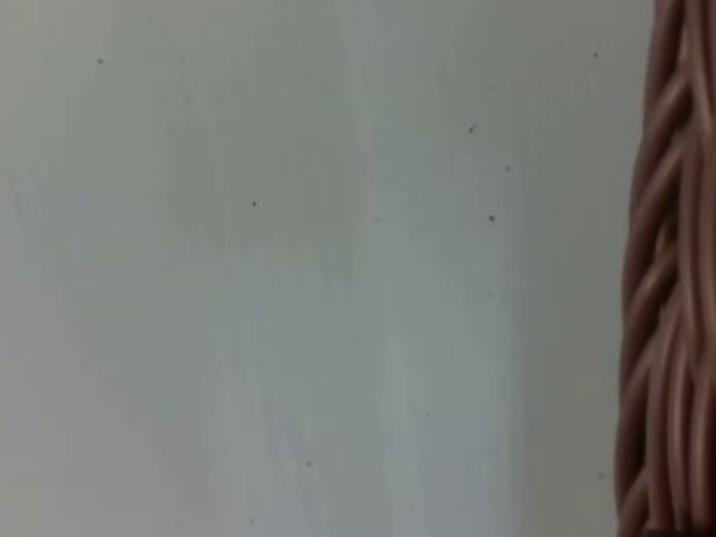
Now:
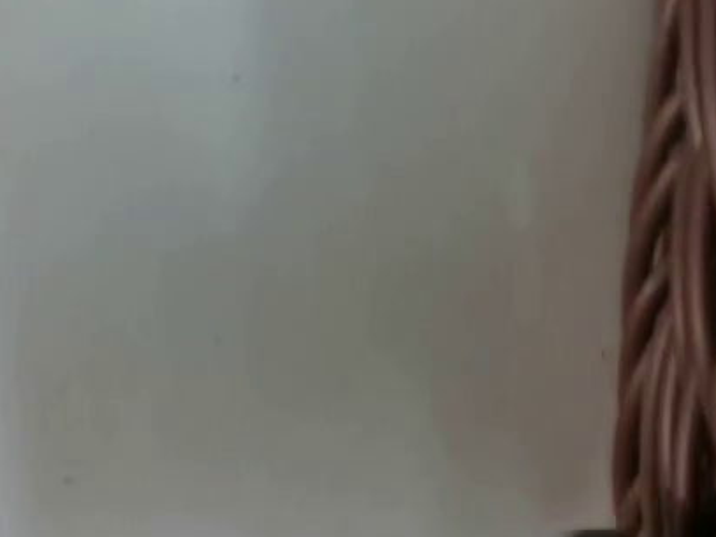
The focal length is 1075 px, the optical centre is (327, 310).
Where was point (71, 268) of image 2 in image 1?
out of view
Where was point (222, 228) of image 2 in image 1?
out of view
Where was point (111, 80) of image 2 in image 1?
out of view
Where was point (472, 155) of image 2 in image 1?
out of view
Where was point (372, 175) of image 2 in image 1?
out of view
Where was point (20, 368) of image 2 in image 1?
out of view
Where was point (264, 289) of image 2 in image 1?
out of view
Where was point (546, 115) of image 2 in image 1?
out of view
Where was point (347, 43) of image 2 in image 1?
out of view
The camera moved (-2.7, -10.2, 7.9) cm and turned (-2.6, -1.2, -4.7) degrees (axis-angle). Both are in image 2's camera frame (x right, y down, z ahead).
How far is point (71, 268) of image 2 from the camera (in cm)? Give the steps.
Match in image 1: out of view, so can't triangulate
Depth by eye ≈ 11.4 cm
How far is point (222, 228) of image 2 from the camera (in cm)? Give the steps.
Match in image 1: out of view, so can't triangulate
Depth by eye ≈ 11.9 cm
